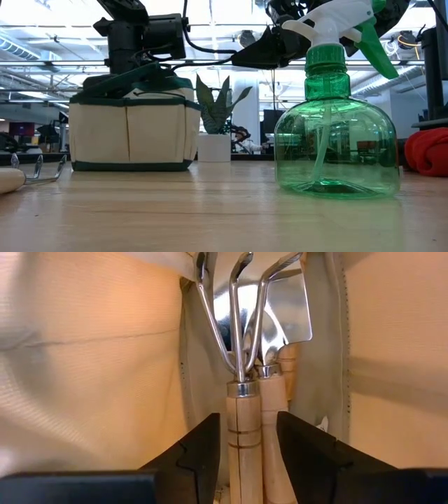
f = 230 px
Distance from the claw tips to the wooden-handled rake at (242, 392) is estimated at 0.7 inches.
